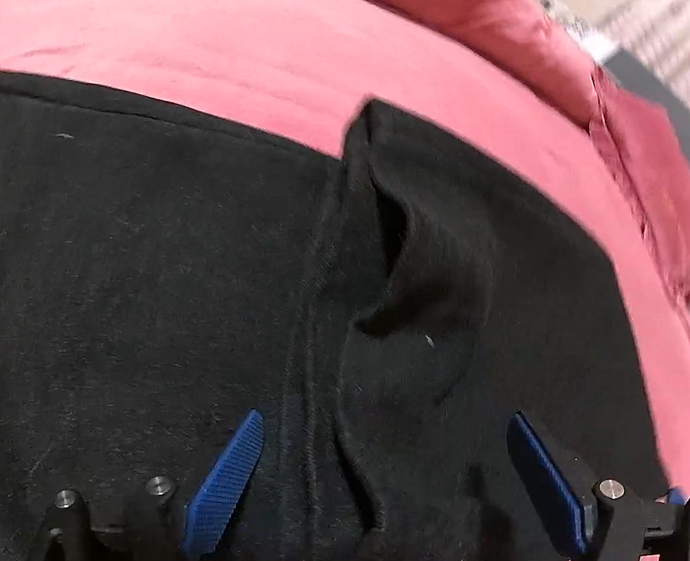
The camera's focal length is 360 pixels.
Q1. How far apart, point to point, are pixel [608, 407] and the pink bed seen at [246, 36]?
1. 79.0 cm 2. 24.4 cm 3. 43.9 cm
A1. 3

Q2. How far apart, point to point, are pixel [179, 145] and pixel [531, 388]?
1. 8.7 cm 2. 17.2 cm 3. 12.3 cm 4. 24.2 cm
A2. 4

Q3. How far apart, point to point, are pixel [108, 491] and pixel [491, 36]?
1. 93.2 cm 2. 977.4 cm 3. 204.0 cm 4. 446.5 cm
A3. 1

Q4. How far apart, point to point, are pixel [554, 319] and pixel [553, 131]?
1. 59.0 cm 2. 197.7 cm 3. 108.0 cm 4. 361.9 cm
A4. 1

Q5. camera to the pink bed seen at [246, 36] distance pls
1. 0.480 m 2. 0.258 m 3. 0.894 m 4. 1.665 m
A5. 2

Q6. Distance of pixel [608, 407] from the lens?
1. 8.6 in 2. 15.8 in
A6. 1

